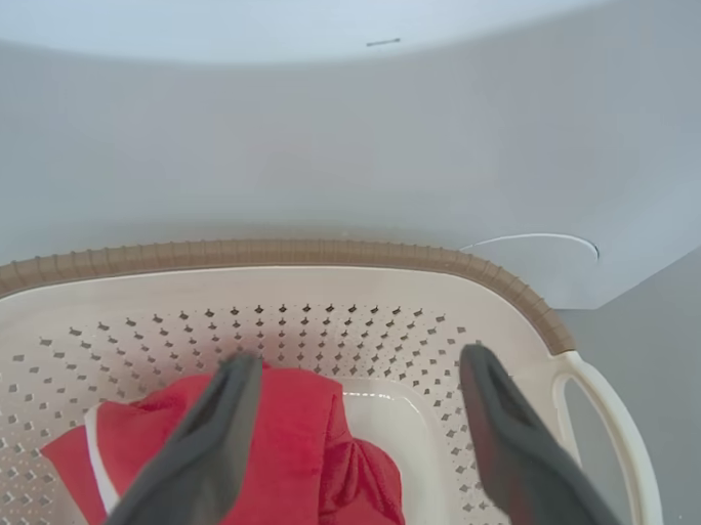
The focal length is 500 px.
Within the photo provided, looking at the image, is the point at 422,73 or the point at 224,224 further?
the point at 224,224

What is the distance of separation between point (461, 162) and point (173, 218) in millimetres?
139

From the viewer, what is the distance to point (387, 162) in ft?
0.737

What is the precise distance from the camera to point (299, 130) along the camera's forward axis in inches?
8.08

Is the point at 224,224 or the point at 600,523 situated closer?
the point at 600,523

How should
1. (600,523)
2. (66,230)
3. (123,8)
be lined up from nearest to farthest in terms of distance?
(600,523)
(123,8)
(66,230)

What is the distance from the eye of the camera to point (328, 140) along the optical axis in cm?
21.0

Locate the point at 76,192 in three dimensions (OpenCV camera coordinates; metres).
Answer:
(-0.121, -0.030, 0.229)

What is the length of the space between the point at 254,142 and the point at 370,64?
58 millimetres

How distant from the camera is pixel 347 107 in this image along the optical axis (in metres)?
0.196

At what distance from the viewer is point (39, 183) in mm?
223

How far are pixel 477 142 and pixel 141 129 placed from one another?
134 millimetres

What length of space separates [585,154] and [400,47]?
106 millimetres

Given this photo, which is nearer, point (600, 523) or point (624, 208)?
point (600, 523)

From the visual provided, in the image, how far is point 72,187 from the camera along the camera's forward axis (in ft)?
0.743

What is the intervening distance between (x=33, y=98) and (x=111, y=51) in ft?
0.122

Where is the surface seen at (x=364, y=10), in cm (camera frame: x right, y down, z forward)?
(0.5, -8.2, 17.1)

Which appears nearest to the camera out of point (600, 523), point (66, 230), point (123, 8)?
point (600, 523)

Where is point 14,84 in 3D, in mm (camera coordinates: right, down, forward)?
(-114, -60, 179)

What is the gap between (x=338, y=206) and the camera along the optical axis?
25.0 centimetres

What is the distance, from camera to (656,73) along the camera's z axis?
0.186 m

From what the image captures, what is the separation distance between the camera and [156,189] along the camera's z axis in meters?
0.231

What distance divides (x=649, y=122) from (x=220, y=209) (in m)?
0.195
